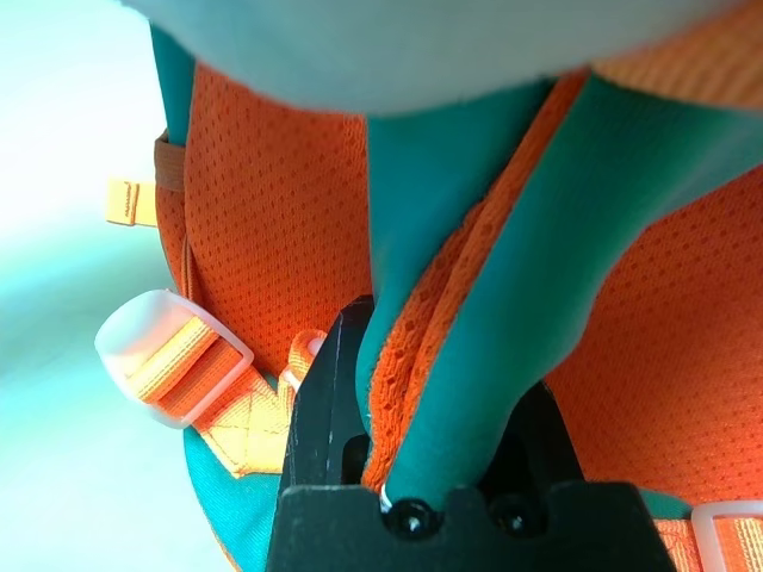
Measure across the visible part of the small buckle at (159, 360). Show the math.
True size ≈ 2.8 cm
Endpoints: (126, 394), (207, 313)
Apparent size = √((207 − 126)² + (394 − 313)²) = 115 px
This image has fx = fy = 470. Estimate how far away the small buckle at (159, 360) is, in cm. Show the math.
Distance = focal length × true size ÷ apparent size = 470 × 2.8 ÷ 115 = 11.4 cm
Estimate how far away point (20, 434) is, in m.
0.18
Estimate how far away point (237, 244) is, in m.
0.12
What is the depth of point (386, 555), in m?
0.06
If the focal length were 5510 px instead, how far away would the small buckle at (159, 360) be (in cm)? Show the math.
Distance = focal length × true size ÷ apparent size = 5510 × 2.8 ÷ 115 = 134.2 cm
